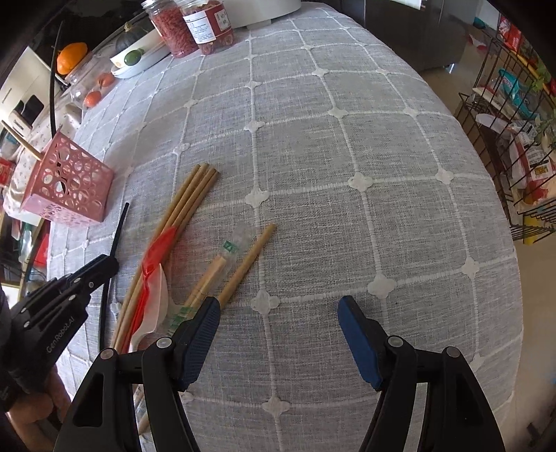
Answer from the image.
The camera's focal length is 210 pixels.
### Work out how far the surface at (x=379, y=339) is from the camera's viewpoint.
7.5 centimetres

### Could you check which is nearer to the camera, the surface at (x=120, y=174) or the surface at (x=395, y=231)?
The surface at (x=395, y=231)

### Work out how far the surface at (x=328, y=166) is from the camera's viewpoint.
14.0 centimetres

### Length of the straight line joining the surface at (x=120, y=174) and the surface at (x=139, y=188)?
5.3 centimetres

### What distance is the surface at (x=433, y=201) from the camera at?
12.0 centimetres

